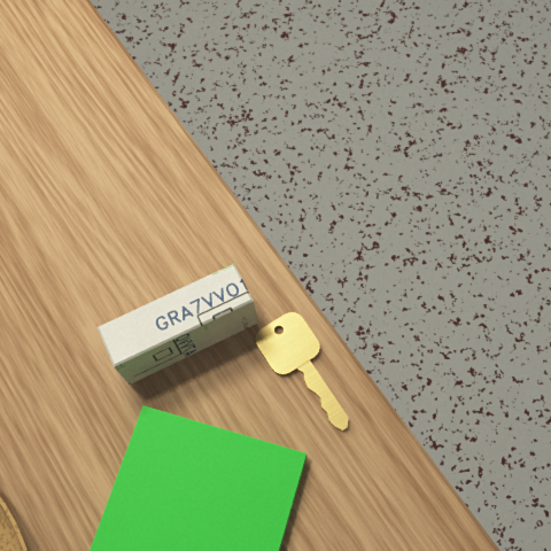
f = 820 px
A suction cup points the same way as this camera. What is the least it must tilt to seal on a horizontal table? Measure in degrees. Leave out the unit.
23
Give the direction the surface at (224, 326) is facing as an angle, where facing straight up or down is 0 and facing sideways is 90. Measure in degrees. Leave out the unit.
90
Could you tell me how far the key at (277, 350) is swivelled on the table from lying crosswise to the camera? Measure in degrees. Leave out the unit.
58
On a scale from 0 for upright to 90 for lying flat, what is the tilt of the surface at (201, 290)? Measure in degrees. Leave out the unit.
90
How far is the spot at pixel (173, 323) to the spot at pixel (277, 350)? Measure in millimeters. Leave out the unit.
46
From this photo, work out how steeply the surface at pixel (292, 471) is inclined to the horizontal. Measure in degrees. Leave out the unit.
0
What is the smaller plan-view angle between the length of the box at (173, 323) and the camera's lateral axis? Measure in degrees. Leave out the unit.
26
